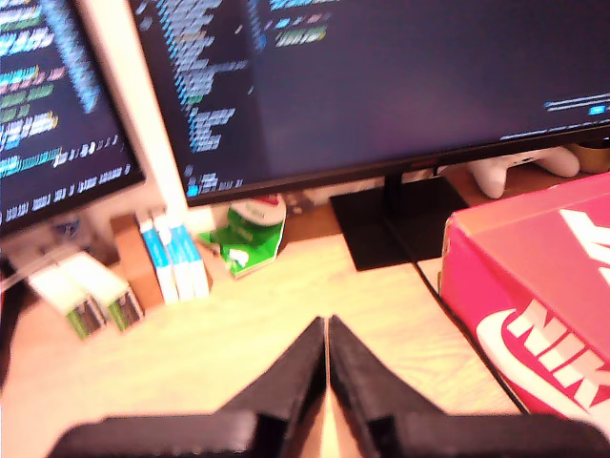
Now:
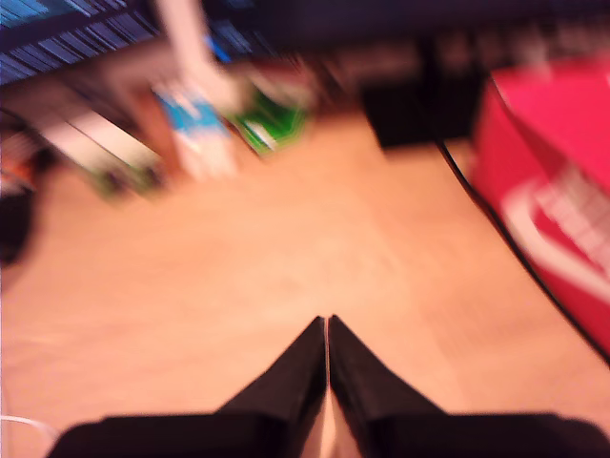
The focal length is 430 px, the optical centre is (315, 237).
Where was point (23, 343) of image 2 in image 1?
out of view
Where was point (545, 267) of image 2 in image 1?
[520, 388]
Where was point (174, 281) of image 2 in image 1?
hidden
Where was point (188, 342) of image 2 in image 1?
out of view
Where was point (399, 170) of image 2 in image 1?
[372, 284]
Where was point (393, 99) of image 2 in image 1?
[362, 212]
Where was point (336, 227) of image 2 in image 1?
hidden
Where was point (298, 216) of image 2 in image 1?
[272, 339]
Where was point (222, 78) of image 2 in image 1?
hidden
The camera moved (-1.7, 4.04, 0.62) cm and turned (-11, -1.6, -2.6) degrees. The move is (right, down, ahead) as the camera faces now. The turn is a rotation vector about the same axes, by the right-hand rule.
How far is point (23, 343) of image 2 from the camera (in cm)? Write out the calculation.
In image 1: out of view, so can't triangulate
Estimated depth: about 37.4 cm
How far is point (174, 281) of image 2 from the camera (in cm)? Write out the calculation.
In image 1: hidden, so can't triangulate
Estimated depth: about 41.2 cm
